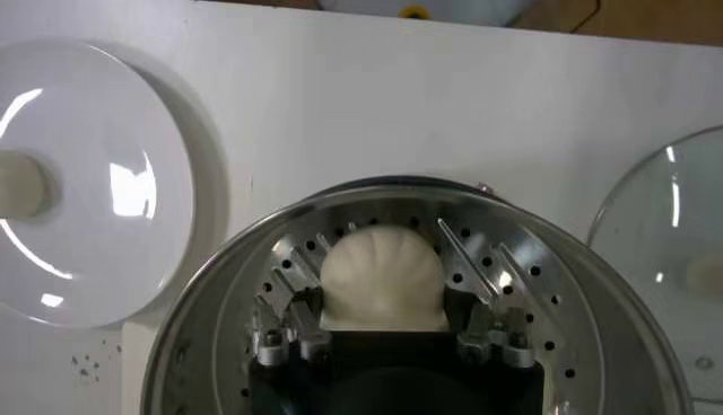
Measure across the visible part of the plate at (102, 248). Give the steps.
Actual size ≈ 31.3 cm
Edge pixels: (98, 49), (98, 326)
Size in pixels = 326 − 49 = 277 px
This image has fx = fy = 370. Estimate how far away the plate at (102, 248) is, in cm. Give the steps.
Depth = focal length × actual size / size in pixels = 370 × 31.3 / 277 = 41.8 cm
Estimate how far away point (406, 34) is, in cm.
38.3
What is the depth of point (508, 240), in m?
0.250
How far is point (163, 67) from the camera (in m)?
0.404
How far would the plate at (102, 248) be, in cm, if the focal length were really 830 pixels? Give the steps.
Depth = focal length × actual size / size in pixels = 830 × 31.3 / 277 = 93.8 cm
